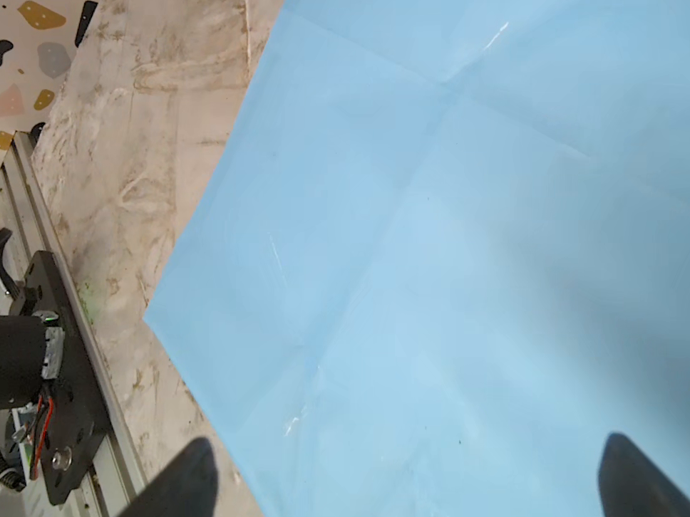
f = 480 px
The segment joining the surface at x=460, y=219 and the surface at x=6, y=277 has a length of 44.1 cm.
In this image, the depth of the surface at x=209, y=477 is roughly 10.2 cm.
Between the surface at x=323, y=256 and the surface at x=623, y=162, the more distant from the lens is the surface at x=323, y=256.
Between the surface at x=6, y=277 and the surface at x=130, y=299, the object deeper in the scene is the surface at x=6, y=277.
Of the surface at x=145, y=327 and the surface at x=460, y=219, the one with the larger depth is the surface at x=145, y=327.
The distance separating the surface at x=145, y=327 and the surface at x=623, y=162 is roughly 30.5 cm.
